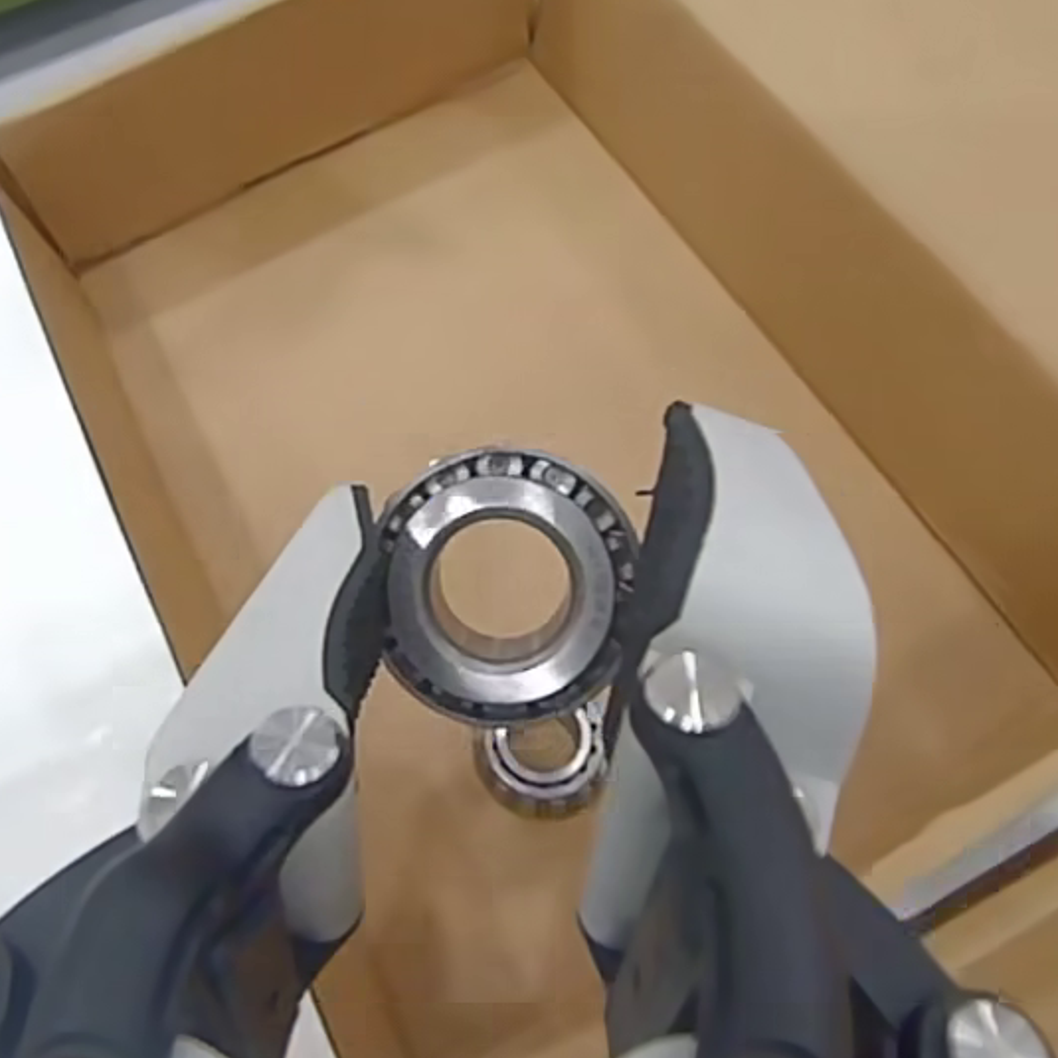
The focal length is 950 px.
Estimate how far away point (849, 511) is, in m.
0.277
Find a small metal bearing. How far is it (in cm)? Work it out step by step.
Location: (469, 677)
Edges: (505, 450), (517, 723)
Size in pixels = sqrt((517 - 505)^2 + (723 - 450)^2) = 273 px
Physical size ≈ 3.4 cm
Depth = focal length * physical size / size in pixels = 950 * 3.4 / 273 = 11.8 cm
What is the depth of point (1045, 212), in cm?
23.5
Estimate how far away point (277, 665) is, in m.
0.096
